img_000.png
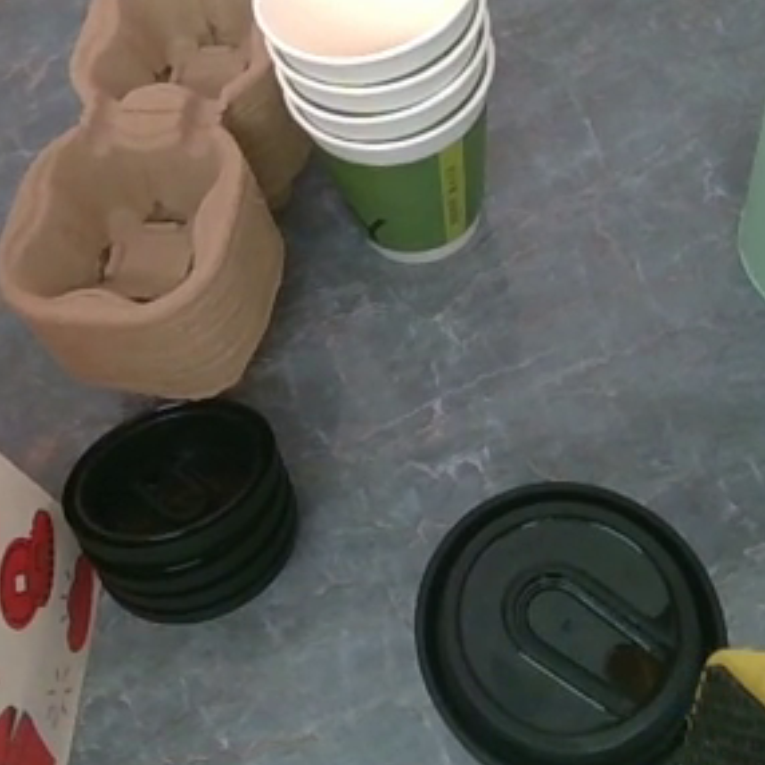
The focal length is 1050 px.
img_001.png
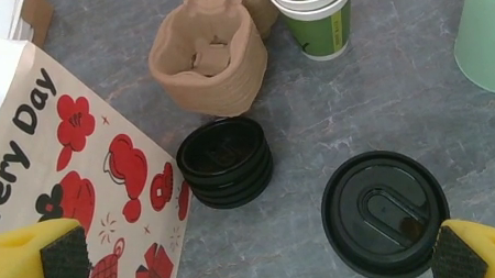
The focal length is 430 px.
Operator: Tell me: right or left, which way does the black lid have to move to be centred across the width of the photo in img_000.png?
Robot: left
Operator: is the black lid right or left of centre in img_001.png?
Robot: right
